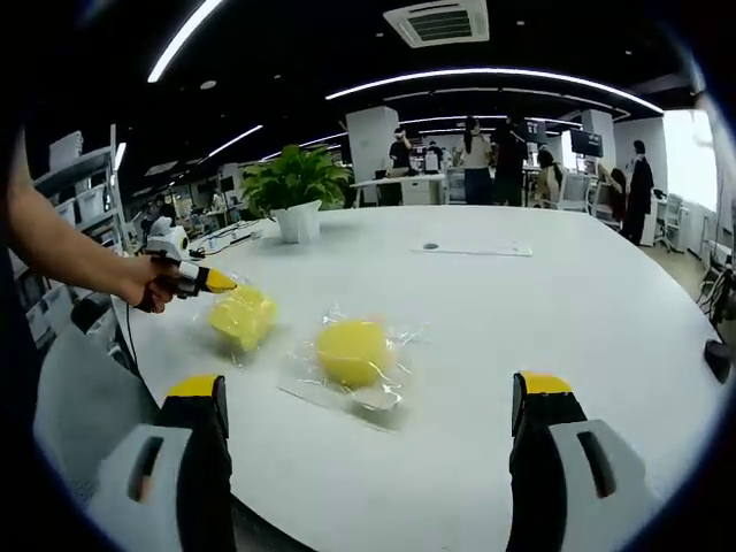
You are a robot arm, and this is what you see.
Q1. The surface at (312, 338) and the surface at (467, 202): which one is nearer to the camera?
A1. the surface at (312, 338)

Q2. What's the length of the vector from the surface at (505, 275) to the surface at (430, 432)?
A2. 33.4 cm

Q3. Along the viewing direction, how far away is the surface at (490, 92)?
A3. 376.7 cm

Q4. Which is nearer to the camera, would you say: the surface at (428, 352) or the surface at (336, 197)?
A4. the surface at (428, 352)

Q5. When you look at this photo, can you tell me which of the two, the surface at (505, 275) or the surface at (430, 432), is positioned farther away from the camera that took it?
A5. the surface at (505, 275)

